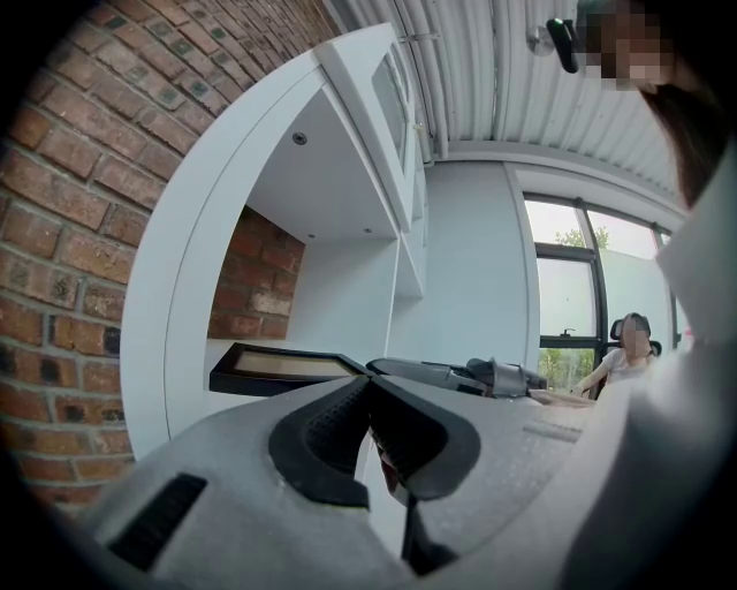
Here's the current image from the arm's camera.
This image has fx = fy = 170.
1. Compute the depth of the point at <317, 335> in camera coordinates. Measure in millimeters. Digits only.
327
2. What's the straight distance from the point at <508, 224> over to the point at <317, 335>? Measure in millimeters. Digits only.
1533
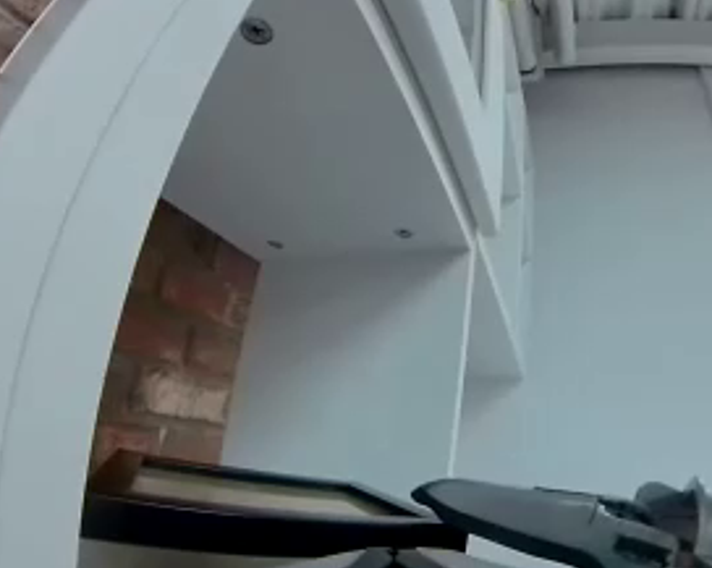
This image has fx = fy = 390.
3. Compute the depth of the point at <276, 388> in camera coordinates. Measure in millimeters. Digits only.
352
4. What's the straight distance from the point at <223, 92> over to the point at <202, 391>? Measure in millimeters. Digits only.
340
